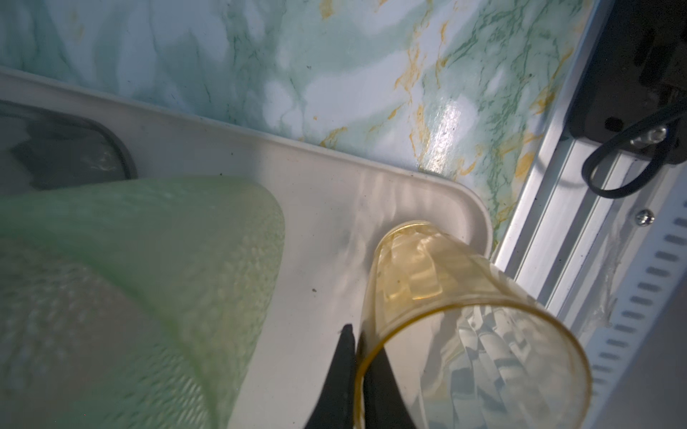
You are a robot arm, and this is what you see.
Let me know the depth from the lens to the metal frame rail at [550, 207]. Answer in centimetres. Its depth is about 14.7cm.
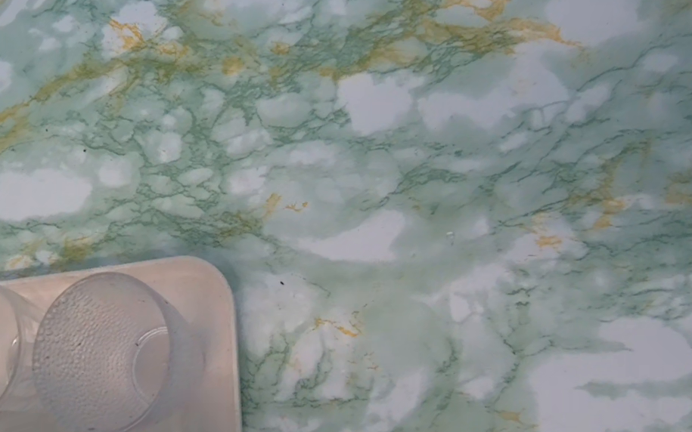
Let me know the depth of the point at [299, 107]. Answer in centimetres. Its depth is about 34.9cm.
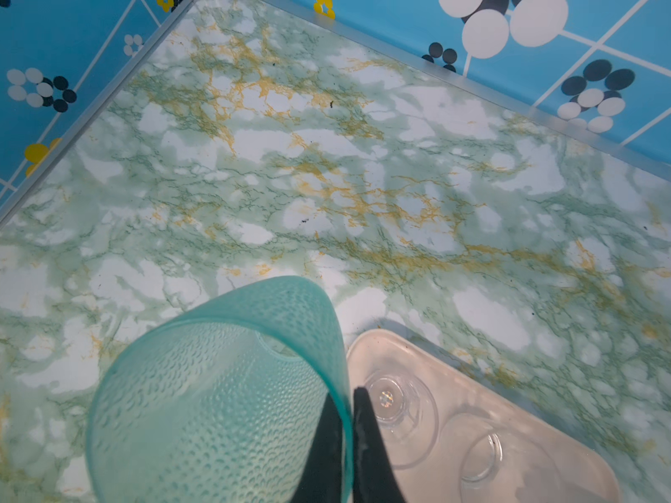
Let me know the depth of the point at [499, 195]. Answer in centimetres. Its depth is about 33.2cm.
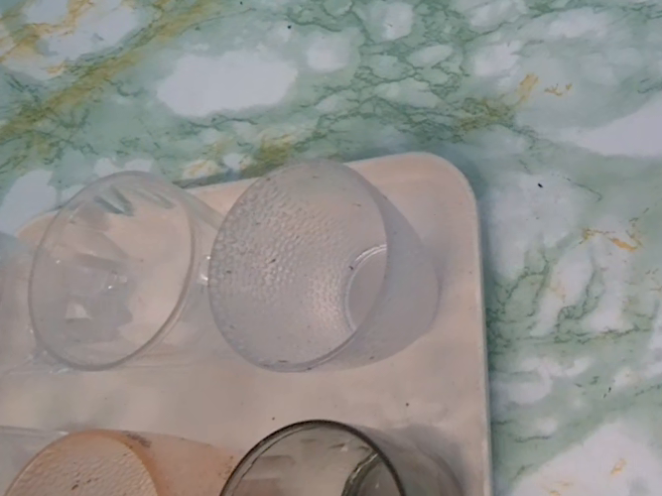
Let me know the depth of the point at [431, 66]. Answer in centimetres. Its depth is about 34.7cm.
